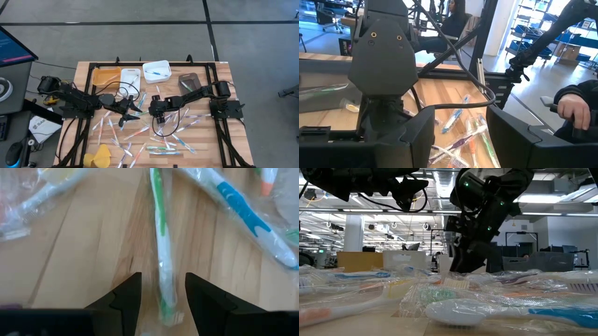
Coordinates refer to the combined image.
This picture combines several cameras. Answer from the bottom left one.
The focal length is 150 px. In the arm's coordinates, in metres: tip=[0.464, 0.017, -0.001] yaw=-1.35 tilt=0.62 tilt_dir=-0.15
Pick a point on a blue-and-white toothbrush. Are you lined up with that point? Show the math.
Blue-and-white toothbrush: at (242, 212)
Spot straight below the gripper: (162, 278)
Error right in the image ≈ 0.067 m
Error up in the image ≈ 0.056 m
Image right, in the arm's axes = (cos(yaw), sin(yaw)) = (cos(-1.35), sin(-1.35)) = (0.219, -0.976)
Image up, in the arm's axes = (-sin(yaw), cos(yaw)) = (0.976, 0.219)
Move = error right · image right + error up · image up = 0.067 · (0.219, -0.976) + 0.056 · (0.976, 0.219) = (0.069, -0.053) m
New position = tip + move = (0.464, 0.017) + (0.069, -0.053) = (0.533, -0.036) m
Length of the move = √(0.069² + (-0.053)²) = 0.087 m
Lined up (within 0.02 m)? 0.087 ≥ 0.02, so no
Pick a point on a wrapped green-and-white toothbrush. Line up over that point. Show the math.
Wrapped green-and-white toothbrush: at (160, 256)
Spot straight below the gripper: (162, 278)
Error right in the image ≈ -0.001 m
Error up in the image ≈ 0.017 m
Image right, in the arm's axes = (cos(yaw), sin(yaw)) = (cos(-1.35), sin(-1.35)) = (0.219, -0.976)
Image up, in the arm's axes = (-sin(yaw), cos(yaw)) = (0.976, 0.219)
Move = error right · image right + error up · image up = -0.001 · (0.219, -0.976) + 0.017 · (0.976, 0.219) = (0.016, 0.005) m
New position = tip + move = (0.464, 0.017) + (0.016, 0.005) = (0.480, 0.022) m
Length of the move = √(0.016² + 0.005²) = 0.017 m
Lined up before moving (within 0.02 m)? 0.017 < 0.02, so yes
